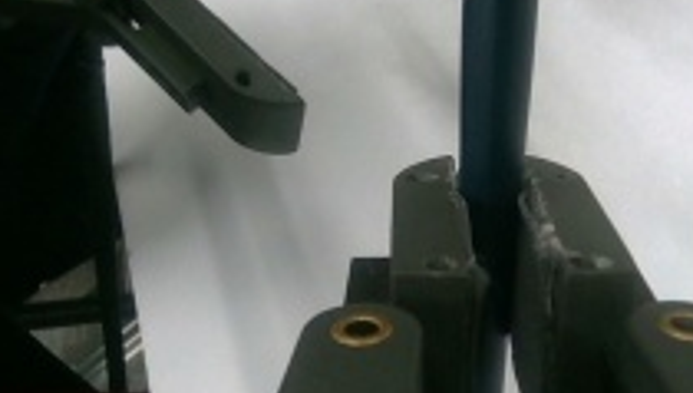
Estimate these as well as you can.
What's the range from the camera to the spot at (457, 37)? 27.1 centimetres
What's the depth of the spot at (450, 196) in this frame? 9.8 centimetres
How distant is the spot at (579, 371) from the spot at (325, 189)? 19.5 centimetres
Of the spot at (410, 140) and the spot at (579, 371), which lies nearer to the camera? the spot at (579, 371)
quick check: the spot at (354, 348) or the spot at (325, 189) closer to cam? the spot at (354, 348)
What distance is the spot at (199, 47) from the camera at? 14.0 centimetres
